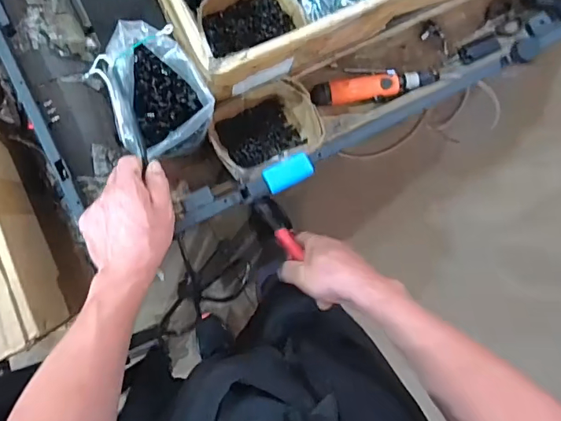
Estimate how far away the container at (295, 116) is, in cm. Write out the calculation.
Edge pixels: (215, 152), (314, 105)
Physical span ≈ 17.7 cm
Span in pixels = √((314 − 215)² + (152 − 105)²) = 110 px
Focal length ≈ 470 px
Distance = focal length × physical span ÷ span in pixels = 470 × 17.7 ÷ 110 = 75.6 cm
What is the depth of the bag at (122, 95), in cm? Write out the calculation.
Edge pixels: (118, 21), (190, 152)
Physical span ≈ 21.2 cm
Span in pixels = √((190 − 118)² + (152 − 21)²) = 149 px
Distance = focal length × physical span ÷ span in pixels = 470 × 21.2 ÷ 149 = 66.9 cm
